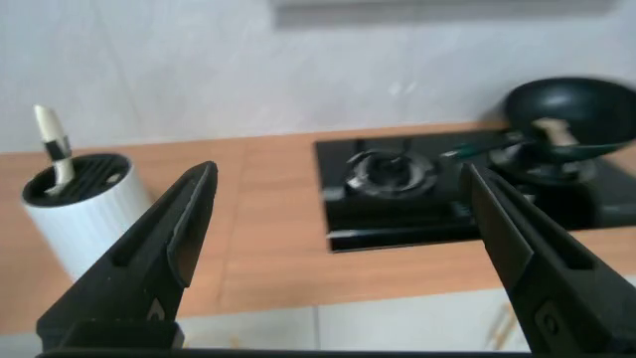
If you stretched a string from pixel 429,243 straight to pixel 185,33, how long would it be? Around 75.2 cm.
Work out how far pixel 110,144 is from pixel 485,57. Around 112.2 cm.
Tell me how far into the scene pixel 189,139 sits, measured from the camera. Around 98.4 cm.
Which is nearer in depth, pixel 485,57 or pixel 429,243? Pixel 429,243.
